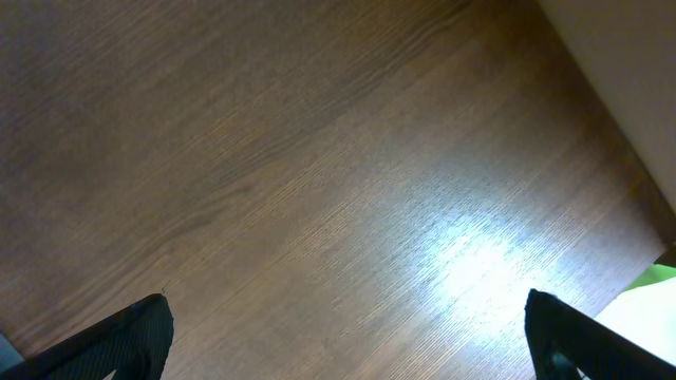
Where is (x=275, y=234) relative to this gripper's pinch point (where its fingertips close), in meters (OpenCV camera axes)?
(-0.060, 0.012, 0.254)

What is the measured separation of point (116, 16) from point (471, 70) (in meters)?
0.362

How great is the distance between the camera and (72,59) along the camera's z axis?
31.5 cm

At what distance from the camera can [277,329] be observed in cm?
35.2

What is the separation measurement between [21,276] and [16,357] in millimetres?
75

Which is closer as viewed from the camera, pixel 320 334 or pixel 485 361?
pixel 320 334

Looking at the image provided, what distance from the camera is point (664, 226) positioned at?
0.420 m

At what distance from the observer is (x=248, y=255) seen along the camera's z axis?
345 millimetres

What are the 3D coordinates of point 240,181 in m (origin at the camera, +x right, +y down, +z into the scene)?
(-0.094, -0.008, 0.341)

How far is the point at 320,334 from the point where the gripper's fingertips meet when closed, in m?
0.289

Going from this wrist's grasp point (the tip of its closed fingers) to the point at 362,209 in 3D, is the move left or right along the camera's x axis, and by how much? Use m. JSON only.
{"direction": "right", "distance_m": 0.030}

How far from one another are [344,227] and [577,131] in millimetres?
297

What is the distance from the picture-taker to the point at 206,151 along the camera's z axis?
1.102 feet

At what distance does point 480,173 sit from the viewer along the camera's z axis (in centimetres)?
38.0

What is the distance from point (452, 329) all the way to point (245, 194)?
10.64 inches

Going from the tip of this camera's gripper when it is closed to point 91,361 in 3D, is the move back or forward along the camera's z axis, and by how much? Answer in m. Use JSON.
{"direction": "back", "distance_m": 0.029}

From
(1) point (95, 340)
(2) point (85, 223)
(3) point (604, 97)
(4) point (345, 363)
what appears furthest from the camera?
(3) point (604, 97)

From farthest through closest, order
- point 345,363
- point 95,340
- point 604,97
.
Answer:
1. point 604,97
2. point 345,363
3. point 95,340

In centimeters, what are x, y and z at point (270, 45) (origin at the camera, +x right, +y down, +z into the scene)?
(-6.4, -14.3, 34.3)

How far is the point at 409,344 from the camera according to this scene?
37.4 centimetres

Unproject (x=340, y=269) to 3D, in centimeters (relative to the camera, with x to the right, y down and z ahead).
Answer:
(0.6, 8.5, 36.0)

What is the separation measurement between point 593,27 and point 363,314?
388 millimetres

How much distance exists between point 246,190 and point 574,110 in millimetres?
383

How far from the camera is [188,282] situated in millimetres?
337

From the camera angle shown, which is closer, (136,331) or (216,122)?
(136,331)

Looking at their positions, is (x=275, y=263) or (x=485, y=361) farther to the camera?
(x=485, y=361)

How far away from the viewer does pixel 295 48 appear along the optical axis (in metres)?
0.346
